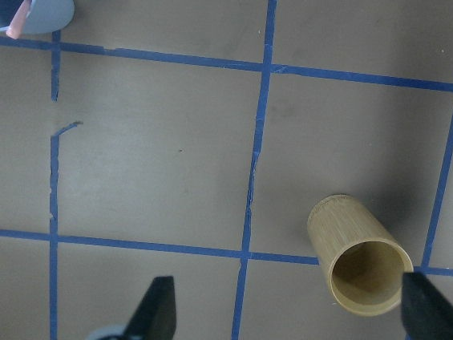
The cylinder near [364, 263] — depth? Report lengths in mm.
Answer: about 434mm
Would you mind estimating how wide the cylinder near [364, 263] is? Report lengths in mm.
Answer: about 78mm
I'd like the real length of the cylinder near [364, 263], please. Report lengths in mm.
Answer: about 142mm
